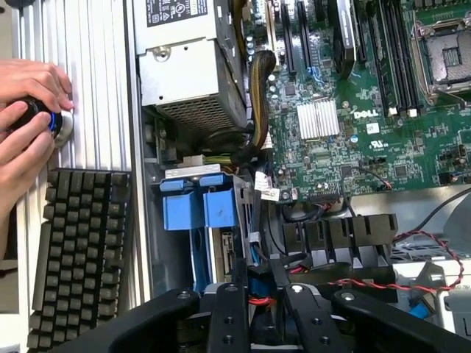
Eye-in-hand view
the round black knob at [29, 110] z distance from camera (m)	0.38
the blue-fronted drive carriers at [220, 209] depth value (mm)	217
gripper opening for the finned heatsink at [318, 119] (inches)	2
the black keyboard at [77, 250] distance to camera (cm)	38
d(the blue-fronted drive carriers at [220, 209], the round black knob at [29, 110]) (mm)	333
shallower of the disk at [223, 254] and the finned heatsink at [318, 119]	disk
